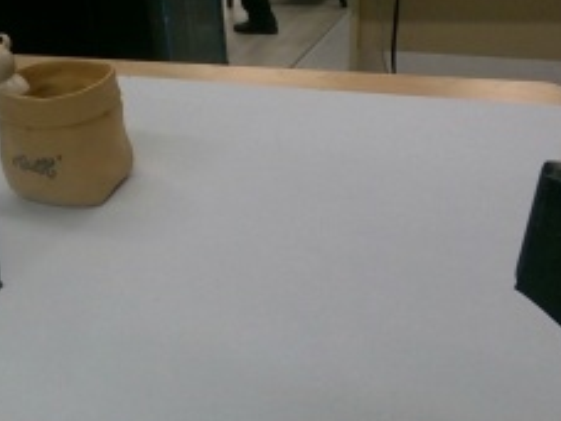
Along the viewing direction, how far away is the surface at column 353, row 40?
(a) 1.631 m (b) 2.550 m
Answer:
a
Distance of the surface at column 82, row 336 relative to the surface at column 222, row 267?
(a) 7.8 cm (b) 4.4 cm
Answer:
a
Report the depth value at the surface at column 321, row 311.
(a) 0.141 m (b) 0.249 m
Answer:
b
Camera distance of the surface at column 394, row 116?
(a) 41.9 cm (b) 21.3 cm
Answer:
a
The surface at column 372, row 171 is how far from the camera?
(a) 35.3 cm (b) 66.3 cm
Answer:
a
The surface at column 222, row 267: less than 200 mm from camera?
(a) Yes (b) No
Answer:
b
